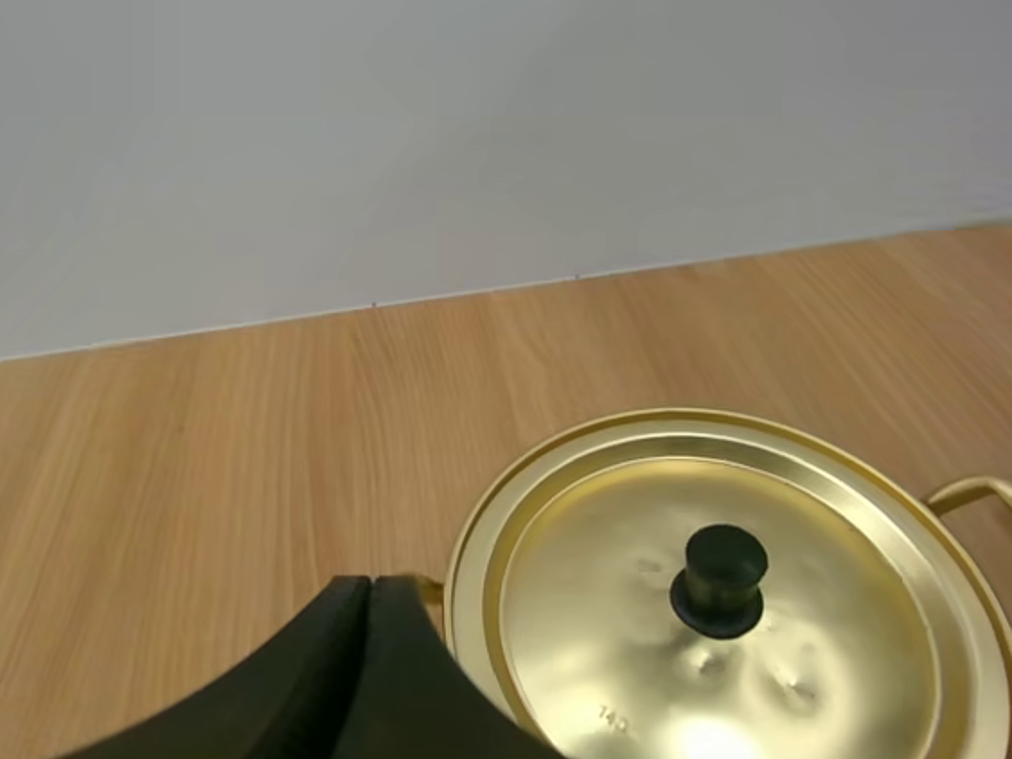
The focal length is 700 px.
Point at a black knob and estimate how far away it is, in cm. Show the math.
Pixel: (714, 594)
Endpoints: (713, 637), (723, 526)
Size in pixels = √((723 − 713)² + (637 − 526)²) = 111 px
True size ≈ 3.4 cm
Distance from the camera = focal length × true size ÷ size in pixels = 700 × 3.4 ÷ 111 = 21.4 cm
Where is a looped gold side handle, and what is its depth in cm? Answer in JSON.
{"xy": [966, 490], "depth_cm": 22.9}
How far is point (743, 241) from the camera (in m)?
0.465
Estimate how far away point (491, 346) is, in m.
0.433
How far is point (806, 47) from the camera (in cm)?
37.8
